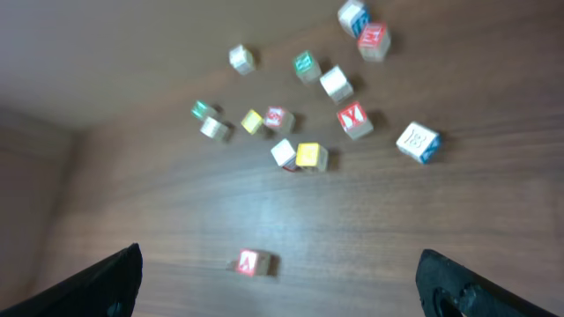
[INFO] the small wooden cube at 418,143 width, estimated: 40 mm
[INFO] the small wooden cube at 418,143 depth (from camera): 305 mm
